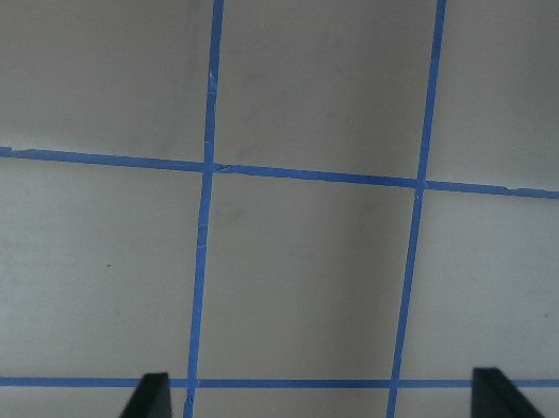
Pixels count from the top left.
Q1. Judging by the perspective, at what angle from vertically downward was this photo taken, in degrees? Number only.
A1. 12

